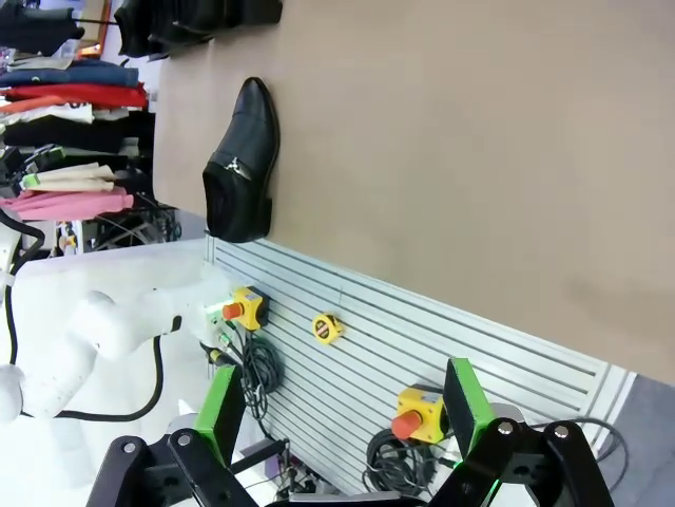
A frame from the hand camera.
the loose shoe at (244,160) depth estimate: 0.56 m
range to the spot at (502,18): 0.33 m
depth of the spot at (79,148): 1.42 m
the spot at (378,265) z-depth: 0.50 m
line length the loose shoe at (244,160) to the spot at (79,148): 1.39 m
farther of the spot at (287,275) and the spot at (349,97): the spot at (287,275)
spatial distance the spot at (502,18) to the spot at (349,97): 0.23 m
